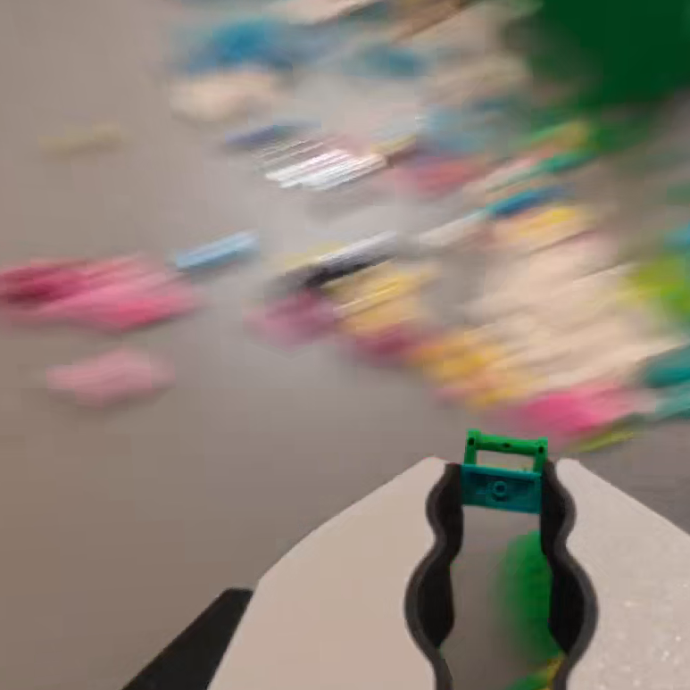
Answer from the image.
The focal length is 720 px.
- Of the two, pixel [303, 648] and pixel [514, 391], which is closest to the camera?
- pixel [303, 648]
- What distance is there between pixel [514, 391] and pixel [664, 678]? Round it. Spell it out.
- twenty-two centimetres
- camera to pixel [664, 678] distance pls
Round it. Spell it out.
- seven centimetres
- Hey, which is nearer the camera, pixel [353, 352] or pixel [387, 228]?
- pixel [353, 352]
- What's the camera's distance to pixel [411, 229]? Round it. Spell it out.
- thirty-four centimetres
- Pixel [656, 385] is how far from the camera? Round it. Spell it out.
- thirty-two centimetres
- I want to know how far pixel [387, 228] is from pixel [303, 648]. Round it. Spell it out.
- twenty-six centimetres
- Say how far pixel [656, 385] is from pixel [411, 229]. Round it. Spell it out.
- thirteen centimetres
